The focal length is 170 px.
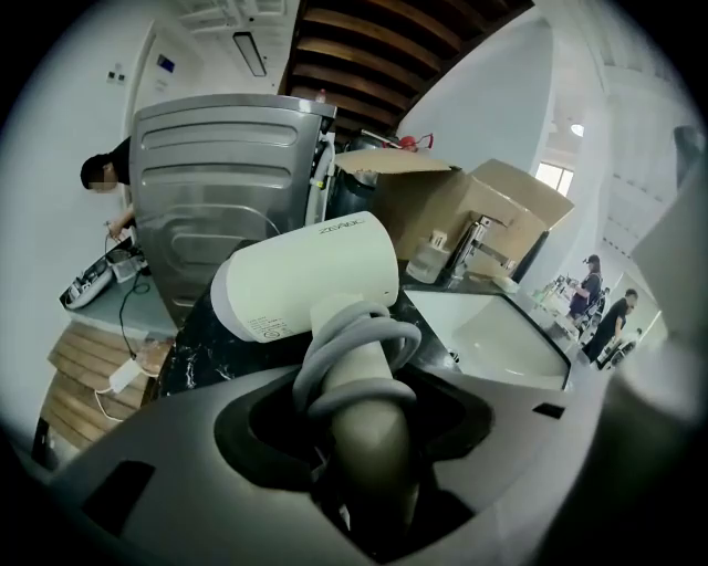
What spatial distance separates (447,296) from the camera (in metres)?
0.355

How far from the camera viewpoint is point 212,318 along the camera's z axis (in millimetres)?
134

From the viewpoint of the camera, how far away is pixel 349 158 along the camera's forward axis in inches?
15.35

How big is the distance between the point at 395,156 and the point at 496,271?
0.548 metres

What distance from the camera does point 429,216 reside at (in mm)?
403

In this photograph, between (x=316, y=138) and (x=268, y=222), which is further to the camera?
(x=268, y=222)

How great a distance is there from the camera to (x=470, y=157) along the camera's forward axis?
32.90 inches

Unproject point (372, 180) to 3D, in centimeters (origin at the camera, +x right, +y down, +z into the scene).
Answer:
(11.7, -68.3, 100.8)

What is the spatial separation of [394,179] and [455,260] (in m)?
0.370

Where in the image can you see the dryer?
(310, 289)

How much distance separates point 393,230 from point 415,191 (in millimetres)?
155

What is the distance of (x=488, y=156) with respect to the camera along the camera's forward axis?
0.717 metres

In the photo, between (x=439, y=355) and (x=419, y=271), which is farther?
(x=419, y=271)

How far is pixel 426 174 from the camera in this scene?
1.282ft

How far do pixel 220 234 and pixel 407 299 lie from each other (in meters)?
0.458

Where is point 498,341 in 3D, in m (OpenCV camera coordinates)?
(0.423, 0.172, 0.387)

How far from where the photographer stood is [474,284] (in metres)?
0.420

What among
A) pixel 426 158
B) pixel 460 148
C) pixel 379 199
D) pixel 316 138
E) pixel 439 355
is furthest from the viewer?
pixel 460 148
